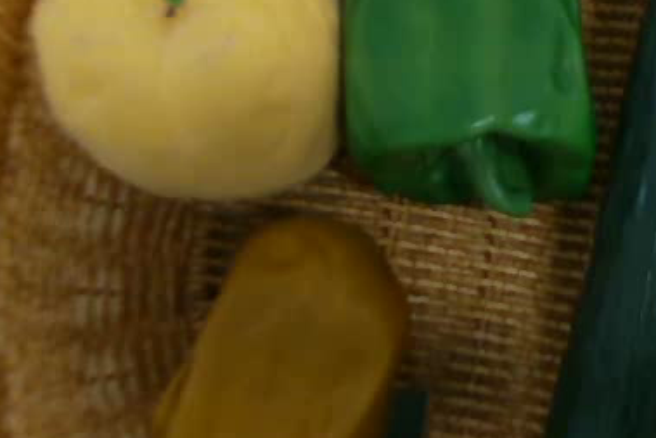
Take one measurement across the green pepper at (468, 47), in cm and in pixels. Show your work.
Physical size ≈ 5.8 cm
Endpoints: (343, 47), (582, 47)
Apparent size = 582 − 343 = 239 px
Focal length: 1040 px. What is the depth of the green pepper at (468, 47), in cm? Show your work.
Distance = focal length × physical size / apparent size = 1040 × 5.8 / 239 = 25.2 cm
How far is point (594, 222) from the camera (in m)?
0.31
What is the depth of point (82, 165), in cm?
28.9
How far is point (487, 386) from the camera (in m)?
0.30
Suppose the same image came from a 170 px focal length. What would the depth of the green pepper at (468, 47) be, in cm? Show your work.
Distance = focal length × physical size / apparent size = 170 × 5.8 / 239 = 4.1 cm
